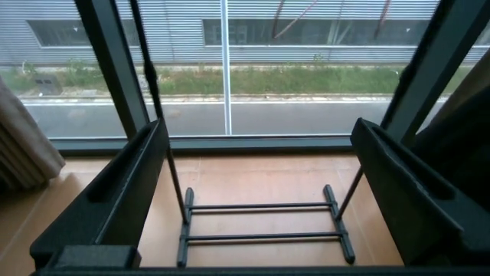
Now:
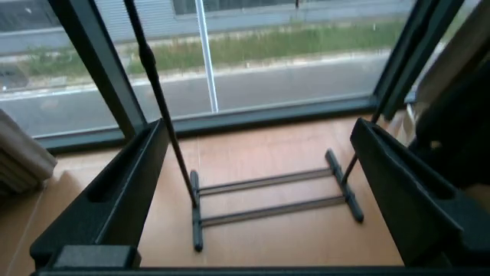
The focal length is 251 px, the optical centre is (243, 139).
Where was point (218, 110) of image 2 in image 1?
[230, 134]
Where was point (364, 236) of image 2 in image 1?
out of view
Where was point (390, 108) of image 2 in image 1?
hidden
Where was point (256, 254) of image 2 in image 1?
out of view
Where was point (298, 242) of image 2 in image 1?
hidden
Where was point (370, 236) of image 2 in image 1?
out of view
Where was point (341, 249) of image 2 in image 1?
out of view
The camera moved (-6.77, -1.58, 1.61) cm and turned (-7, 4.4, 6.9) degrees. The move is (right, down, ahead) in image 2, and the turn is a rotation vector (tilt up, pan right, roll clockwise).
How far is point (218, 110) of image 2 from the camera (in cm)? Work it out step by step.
Same point in image 1: (230, 134)
Lens distortion: small
Corrected for the turn = (230, 134) rotated by (7, -4.4, -6.9) degrees = (208, 106)
Shift in x = 208 - 218 = -10 px
Pixels from centre = 208 - 243 = -35 px
Depth = (focal length · move right - pixels from centre · move ahead) / shift = (251 · (-6.77) - (-35) · 1.61) / (-10) = (-1699.27 - (-56.35)) / (-10) = -1642.92 / (-10) = 164.3 cm
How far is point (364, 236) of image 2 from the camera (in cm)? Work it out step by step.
Same point in image 1: out of view, so can't triangulate
Depth by eye ≈ 114.3 cm
